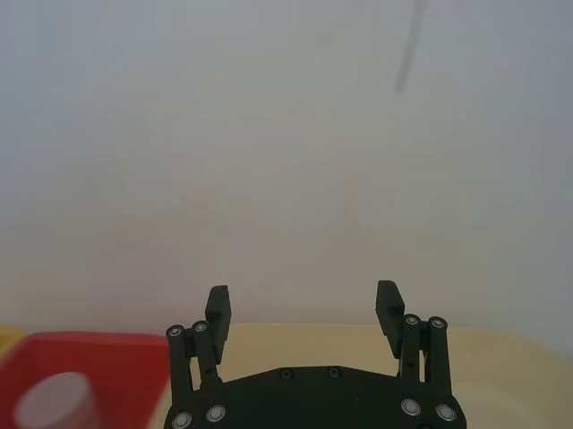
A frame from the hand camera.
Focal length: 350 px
1. Let me check the distance from the surface at 371,332 to the surface at 416,185. (in millimeters) Leave out the unit.
154
2. The surface at 129,33 is how far from the camera? (in millimeters) Leave out the unit.
283
3. Can you tell how far the surface at 329,335 is from the camera? (in millimeters) Leave out the unit.
352
4. What's the distance between the surface at 76,20 and the surface at 55,345? (in millimeters) Leave out the unit.
314
5. please estimate depth for the surface at 486,208
(in millimeters) Leave out the unit.
316
6. distance the surface at 329,335 and the surface at 486,208
(in millimeters) Leave out the unit.
191
7. What depth does the camera see the surface at 76,20 at? (in millimeters) Leave out the unit.
283
8. Need depth of the surface at 371,332 from the camera. (in millimeters) Leave out the unit.
354
